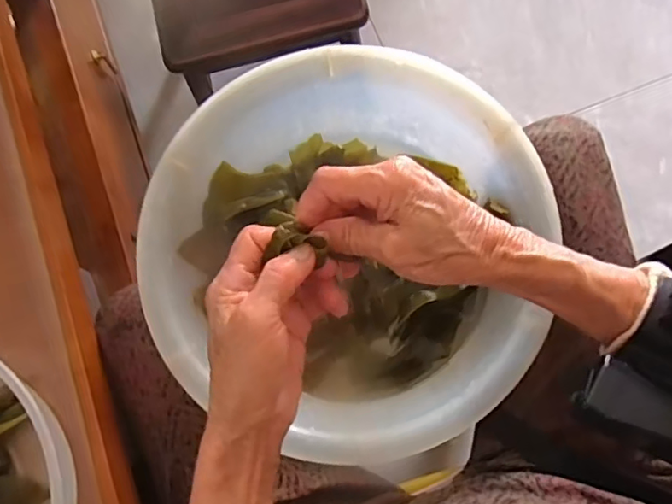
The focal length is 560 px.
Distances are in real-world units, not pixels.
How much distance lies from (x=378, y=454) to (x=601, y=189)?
27.3 centimetres

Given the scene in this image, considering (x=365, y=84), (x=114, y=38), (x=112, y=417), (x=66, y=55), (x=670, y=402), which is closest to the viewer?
(x=670, y=402)

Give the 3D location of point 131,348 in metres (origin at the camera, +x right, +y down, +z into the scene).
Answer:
(-0.160, 0.076, 0.446)

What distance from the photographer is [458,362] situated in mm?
466

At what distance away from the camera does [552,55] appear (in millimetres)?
991

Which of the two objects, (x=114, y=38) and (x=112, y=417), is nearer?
(x=112, y=417)

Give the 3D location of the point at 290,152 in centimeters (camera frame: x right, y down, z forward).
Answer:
(-4.5, -10.0, 56.3)

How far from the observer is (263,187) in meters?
0.535

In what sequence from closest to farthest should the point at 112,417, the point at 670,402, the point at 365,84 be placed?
the point at 670,402
the point at 112,417
the point at 365,84

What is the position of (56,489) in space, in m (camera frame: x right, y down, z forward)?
(-0.169, 0.144, 0.343)

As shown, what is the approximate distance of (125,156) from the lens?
0.800 metres

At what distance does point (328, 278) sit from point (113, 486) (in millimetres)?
221

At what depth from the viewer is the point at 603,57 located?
1002 mm

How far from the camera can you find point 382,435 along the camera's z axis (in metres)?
0.407

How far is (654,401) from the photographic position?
0.936 ft

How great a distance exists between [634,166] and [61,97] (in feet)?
2.913

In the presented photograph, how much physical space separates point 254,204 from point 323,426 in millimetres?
205

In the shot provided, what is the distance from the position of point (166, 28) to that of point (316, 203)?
550mm

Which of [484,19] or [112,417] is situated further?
[484,19]

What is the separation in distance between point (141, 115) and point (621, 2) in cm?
90.2

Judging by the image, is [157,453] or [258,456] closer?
[258,456]

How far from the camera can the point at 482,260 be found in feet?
0.992

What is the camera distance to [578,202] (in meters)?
0.441
